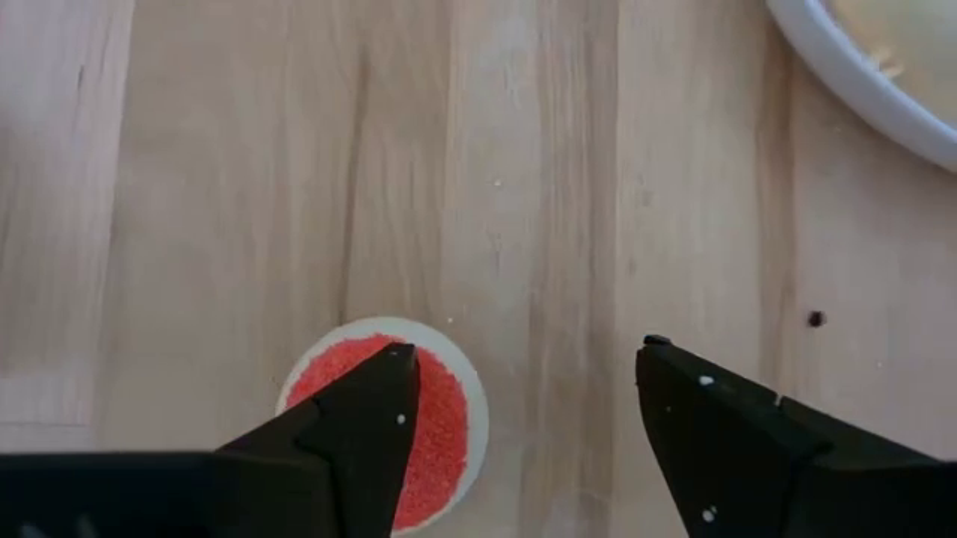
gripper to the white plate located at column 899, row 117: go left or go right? Right.
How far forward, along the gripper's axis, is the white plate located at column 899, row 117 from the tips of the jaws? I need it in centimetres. 2.1 centimetres.
